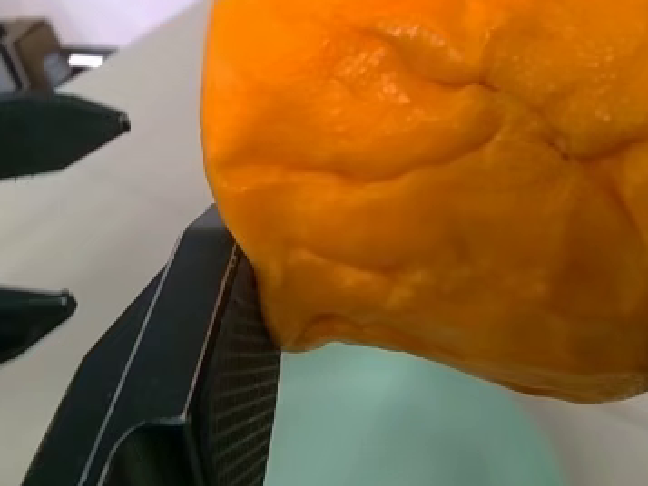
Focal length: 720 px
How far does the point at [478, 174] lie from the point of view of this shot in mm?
65mm, roughly.
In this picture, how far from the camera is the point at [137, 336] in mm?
It's roughly 67mm from the lens.
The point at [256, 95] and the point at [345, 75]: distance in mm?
Roughly 9mm in a straight line.
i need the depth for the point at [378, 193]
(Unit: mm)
Approximately 68mm.
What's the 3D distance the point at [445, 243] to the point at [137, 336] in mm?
About 30mm, straight-line.
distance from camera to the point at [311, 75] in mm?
About 68mm.
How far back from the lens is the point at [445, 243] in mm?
Estimated at 69mm.
